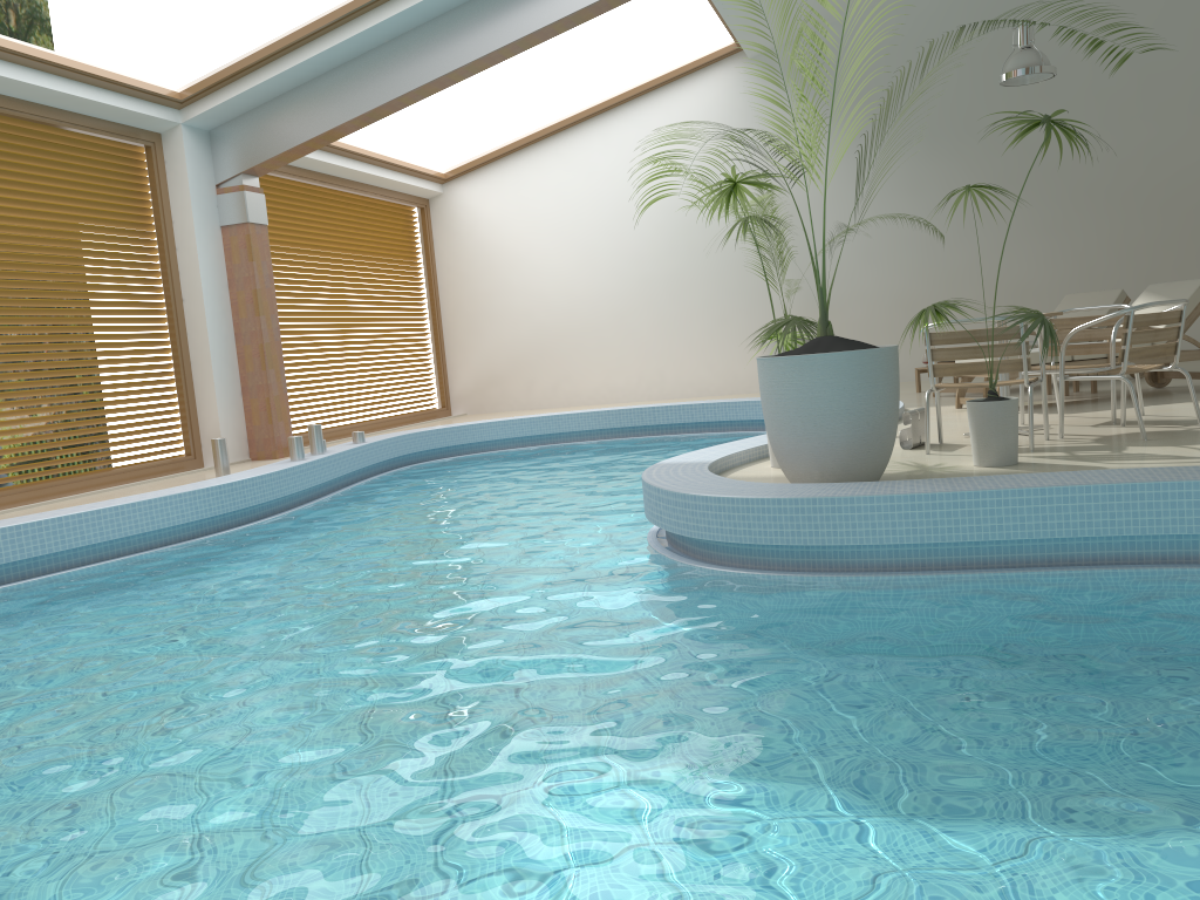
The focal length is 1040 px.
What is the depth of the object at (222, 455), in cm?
829.5
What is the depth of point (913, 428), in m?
6.184
